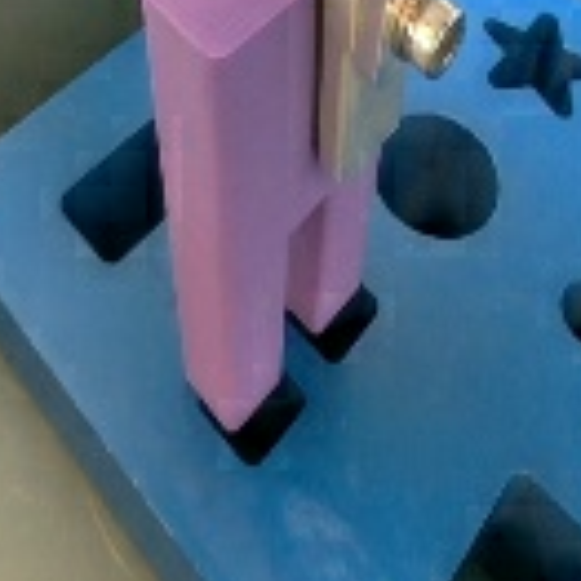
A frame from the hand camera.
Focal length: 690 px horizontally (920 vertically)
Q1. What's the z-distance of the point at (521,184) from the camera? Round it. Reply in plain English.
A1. The point at (521,184) sits about 23cm away.

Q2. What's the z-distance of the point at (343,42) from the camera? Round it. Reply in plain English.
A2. The point at (343,42) sits about 12cm away.

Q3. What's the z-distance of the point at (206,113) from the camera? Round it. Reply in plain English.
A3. The point at (206,113) sits about 12cm away.

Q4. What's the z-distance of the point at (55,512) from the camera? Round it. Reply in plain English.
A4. The point at (55,512) sits about 22cm away.

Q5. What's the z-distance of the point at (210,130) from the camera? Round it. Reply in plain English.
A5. The point at (210,130) sits about 12cm away.

